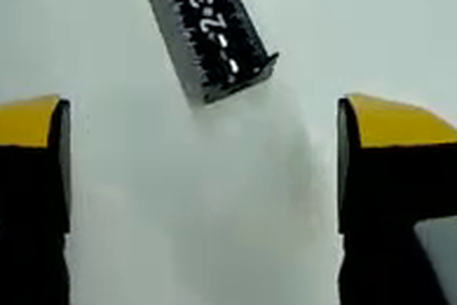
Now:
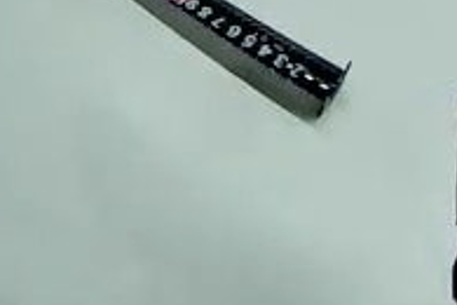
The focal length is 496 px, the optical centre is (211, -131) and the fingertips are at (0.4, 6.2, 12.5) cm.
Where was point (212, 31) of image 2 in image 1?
out of view
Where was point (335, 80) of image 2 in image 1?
[251, 67]
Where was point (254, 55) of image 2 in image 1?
out of view
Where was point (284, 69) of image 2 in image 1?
[198, 13]
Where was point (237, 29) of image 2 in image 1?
out of view
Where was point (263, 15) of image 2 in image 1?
out of view
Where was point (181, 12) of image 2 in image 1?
out of view
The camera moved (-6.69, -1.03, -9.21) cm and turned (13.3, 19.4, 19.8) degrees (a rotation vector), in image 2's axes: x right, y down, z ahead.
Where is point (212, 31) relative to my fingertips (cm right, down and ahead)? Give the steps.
Match in image 1: out of view, so can't triangulate
Depth: about 24.6 cm
Right of the camera: about 0.0 cm
Down from the camera: about 8.3 cm
From the fingertips = (right, down, depth) - fingertips = (0.0, 8.3, 24.6) - (0.4, 6.2, 12.5) = (-0.4, 2.1, 12.1) cm
Between the fingers? no
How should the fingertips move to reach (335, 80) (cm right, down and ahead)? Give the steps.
Match in image 1: (251, 67)
Lens distortion: large, but it has little effect on this depth
Without the rotation = (251, 67) rotated by (-13.3, -19.4, -19.8) degrees = (174, 218)
Parallax in x = 174 - 335 = -161 px
Pixels from centre = 174 - 211 = -37 px
Depth = (focal length * move right - pixels from centre * move ahead) / parallax = (496 * (-6.69) - (-37) * (-9.21)) / (-161) = (-3318.24 - 340.77) / (-161) = -3659.01 / (-161) = 22.7 cm
Right of the camera: about 6.2 cm
Down from the camera: about 10.5 cm
From the fingertips = (right, down, depth) - fingertips = (6.2, 10.5, 22.7) - (0.4, 6.2, 12.5) = (5.8, 4.3, 10.2) cm
Between the fingers? no
